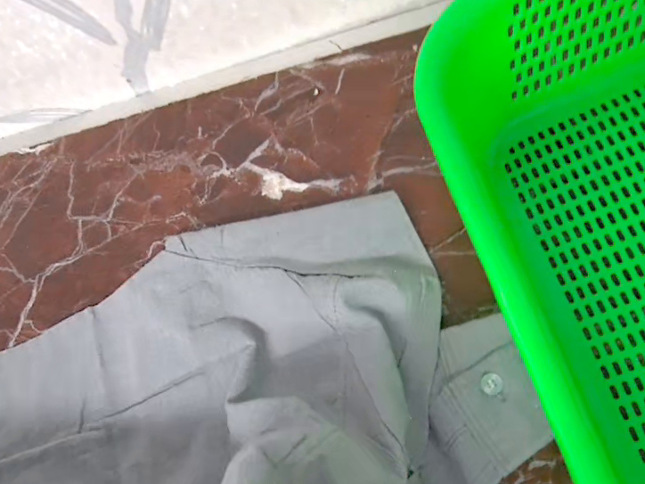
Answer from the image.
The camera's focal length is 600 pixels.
Tell me the distance from the camera to point 96,283. Give it in centimeters. Tell me briefly. -> About 49.3 cm from the camera.
So how far away from us is point 105,65 in this picture? Give it in centimeters. Tell me briefly. -> Maybe 55.6 cm.
Where along the depth axis is point 510,442, counting from the camera? Give it in centimeters. Tell me briefly. -> 35.8 cm or so.
what depth is point 233,251 at
Give it in centimeters. Tell me briefly. -> About 46.6 cm from the camera.
Along the viewing direction, how far away is point 607,399? Give it in centimeters. Answer in a sentence. -> Its depth is about 36.3 cm.
How much distance separates the camera from point 125,245? Give it in centimeters. Tell me briefly. -> 50.0 cm.
Find the depth of point 387,387. Give it in centimeters. Tell me briefly. -> Looks like 39.3 cm.
